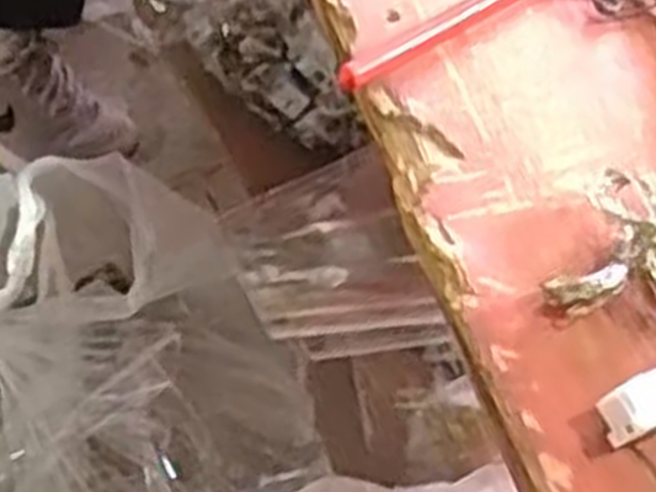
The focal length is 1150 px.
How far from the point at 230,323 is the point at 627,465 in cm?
52.1

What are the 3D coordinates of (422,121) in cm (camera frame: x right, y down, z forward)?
(3.0, -4.1, 38.9)

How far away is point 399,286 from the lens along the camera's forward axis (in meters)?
0.64

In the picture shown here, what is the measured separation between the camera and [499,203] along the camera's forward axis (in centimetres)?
37.1

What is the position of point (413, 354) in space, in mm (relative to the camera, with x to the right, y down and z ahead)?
(47, 62, 665)

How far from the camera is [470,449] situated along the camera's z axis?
617 mm

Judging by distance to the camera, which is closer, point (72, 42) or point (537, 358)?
point (537, 358)

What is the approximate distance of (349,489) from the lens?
0.54m

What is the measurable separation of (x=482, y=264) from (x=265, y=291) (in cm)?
31.2

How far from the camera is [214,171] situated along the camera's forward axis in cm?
107.7

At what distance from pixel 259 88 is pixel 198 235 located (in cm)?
13.4

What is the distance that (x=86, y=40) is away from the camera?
115.2 centimetres

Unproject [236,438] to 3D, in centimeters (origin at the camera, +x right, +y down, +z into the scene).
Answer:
(-6.7, 13.9, 82.9)

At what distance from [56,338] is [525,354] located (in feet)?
1.56

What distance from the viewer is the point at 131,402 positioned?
68.8 centimetres

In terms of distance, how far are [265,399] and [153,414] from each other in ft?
0.30

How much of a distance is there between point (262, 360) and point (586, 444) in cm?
52.0

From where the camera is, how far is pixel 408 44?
409mm

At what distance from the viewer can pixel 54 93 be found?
3.310ft
